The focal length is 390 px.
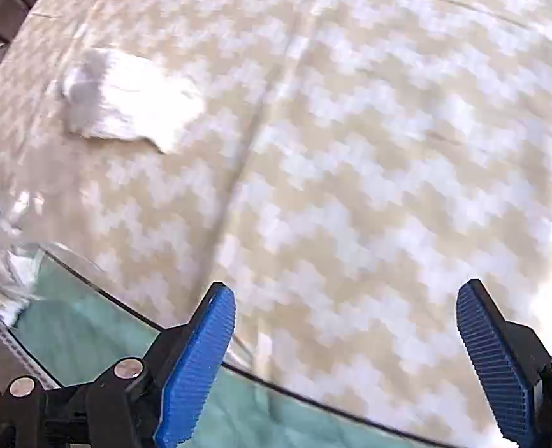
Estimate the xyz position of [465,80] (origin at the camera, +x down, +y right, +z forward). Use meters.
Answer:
(-0.076, 0.099, 0.182)

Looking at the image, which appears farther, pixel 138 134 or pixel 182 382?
pixel 138 134

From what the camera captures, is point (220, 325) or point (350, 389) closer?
point (220, 325)

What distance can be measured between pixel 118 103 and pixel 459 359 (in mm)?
246

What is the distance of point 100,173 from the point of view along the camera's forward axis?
10.22 inches

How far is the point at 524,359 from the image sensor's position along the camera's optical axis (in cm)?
6.9

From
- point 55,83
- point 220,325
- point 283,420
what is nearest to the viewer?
point 220,325

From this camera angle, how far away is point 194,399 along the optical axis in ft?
0.278

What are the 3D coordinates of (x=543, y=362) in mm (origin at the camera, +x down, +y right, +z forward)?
(32, 57, 68)

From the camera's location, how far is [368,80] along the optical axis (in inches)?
7.93

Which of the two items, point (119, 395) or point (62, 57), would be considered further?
point (62, 57)

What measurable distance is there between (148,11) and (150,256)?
8.09 inches

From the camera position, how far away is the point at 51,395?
7.6 centimetres

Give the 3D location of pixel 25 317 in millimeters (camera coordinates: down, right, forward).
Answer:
(78, -206, 267)

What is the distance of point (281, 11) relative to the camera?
234mm

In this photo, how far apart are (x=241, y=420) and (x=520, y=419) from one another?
0.158 metres

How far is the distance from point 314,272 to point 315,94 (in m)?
0.098

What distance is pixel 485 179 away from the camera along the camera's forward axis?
169 millimetres

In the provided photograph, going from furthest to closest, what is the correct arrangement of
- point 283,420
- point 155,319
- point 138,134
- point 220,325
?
1. point 138,134
2. point 155,319
3. point 283,420
4. point 220,325

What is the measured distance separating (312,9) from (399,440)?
0.252 metres

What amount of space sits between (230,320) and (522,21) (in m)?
0.222

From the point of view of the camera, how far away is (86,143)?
0.274 m

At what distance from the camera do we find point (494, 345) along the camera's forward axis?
0.261 feet
